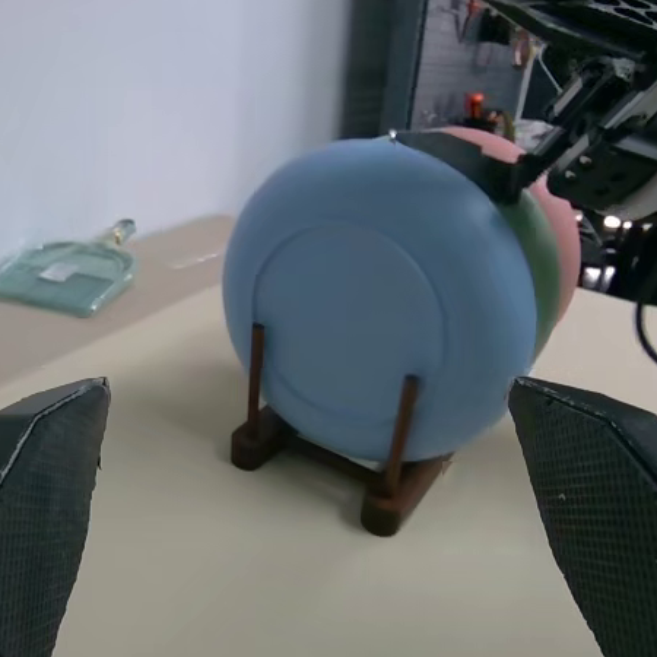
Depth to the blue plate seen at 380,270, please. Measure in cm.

28.9 cm

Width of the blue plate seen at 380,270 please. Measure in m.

0.161 m

